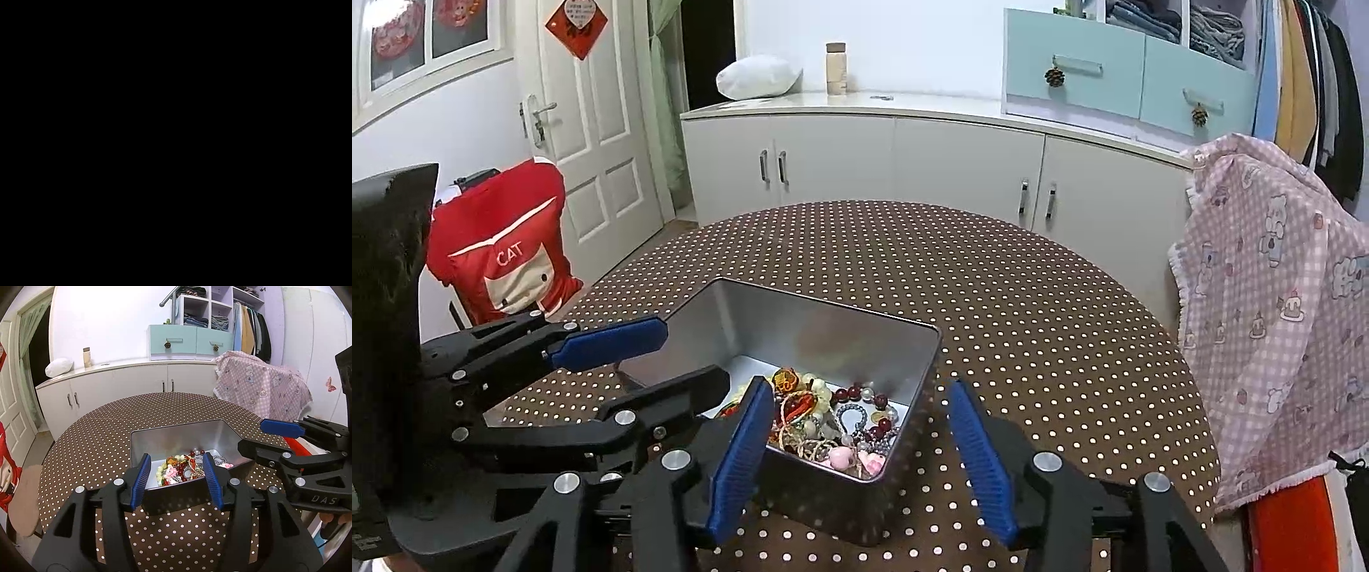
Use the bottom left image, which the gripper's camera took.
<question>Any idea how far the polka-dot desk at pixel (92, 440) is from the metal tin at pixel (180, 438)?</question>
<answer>7.6 inches</answer>
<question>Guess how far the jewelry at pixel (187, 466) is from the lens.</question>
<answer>7.8 inches</answer>
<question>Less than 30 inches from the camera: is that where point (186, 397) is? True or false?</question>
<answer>true</answer>
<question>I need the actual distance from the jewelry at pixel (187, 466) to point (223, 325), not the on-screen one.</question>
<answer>50.4 inches</answer>
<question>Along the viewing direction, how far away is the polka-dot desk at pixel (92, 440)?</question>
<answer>9.8 inches</answer>
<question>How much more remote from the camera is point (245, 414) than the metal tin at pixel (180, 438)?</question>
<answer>6.0 inches</answer>
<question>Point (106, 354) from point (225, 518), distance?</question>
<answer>57.0 inches</answer>
